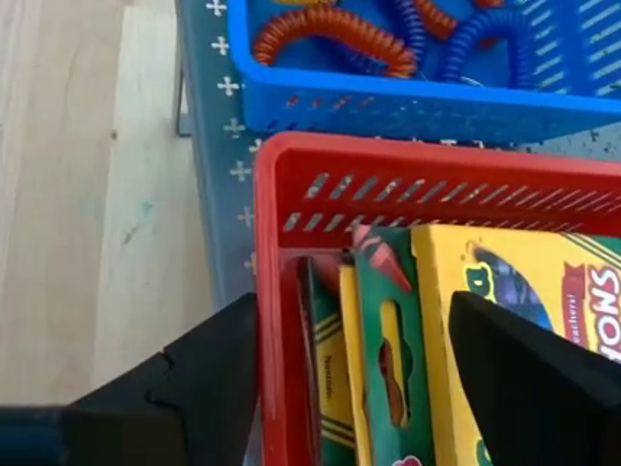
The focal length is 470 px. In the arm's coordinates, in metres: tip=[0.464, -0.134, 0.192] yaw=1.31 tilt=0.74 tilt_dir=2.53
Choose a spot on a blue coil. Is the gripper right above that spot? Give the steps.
Blue coil: at (500, 23)
Where the gripper would land: (233, 358)
Gap right in the image ≈ 0.077 m
Gap up in the image ≈ 0.125 m
Image right, in the arm's axes = (cos(yaw), sin(yaw)) = (cos(1.31), sin(1.31)) = (0.258, 0.966)
Image up, in the arm's axes = (-sin(yaw), cos(yaw)) = (-0.966, 0.258)
Move = gap right · image right + gap up · image up = 0.077 · (0.258, 0.966) + 0.125 · (-0.966, 0.258) = (-0.101, 0.107) m
New position = tip + move = (0.464, -0.134) + (-0.101, 0.107) = (0.363, -0.027) m
Length of the move = √((-0.101)² + 0.107²) = 0.147 m
Lined up (within 0.02 m)? 0.147 ≥ 0.02, so no
